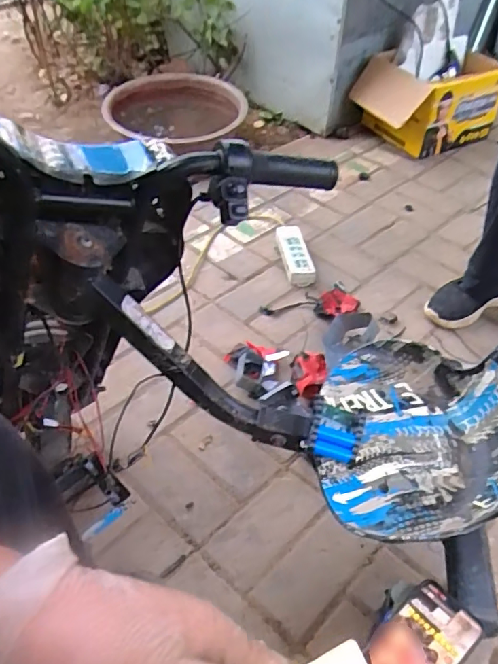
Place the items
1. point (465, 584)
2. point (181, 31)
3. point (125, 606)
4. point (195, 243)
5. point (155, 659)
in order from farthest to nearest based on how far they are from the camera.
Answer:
point (181, 31) → point (195, 243) → point (465, 584) → point (125, 606) → point (155, 659)

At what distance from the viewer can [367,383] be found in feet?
2.460

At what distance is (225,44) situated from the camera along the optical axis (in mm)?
1790

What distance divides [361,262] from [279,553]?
736 millimetres

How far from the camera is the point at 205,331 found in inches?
42.14

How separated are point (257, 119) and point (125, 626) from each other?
1.724 m

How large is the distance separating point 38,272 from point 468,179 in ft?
4.333

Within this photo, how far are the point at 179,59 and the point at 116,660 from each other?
210.0 cm

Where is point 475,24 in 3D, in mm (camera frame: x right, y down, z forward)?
(883, -1176, 2089)

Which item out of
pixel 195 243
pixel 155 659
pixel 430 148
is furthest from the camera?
pixel 430 148

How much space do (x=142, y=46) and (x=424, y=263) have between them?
4.626 feet

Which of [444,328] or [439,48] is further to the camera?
[439,48]

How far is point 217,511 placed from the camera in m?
0.781

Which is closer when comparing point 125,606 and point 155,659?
point 155,659

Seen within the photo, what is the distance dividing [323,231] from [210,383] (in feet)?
2.531

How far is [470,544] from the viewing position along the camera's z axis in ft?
1.972

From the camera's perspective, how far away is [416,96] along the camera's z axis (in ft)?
5.229

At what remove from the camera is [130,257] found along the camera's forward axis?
2.264 feet

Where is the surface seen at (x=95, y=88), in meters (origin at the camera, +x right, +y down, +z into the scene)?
(-0.496, -0.787, 1.825)

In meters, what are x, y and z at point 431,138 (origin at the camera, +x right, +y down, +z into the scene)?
(0.536, -0.559, 1.552)

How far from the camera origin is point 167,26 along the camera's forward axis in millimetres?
1823

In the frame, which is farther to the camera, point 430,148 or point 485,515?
point 430,148

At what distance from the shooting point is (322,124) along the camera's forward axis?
1708 millimetres
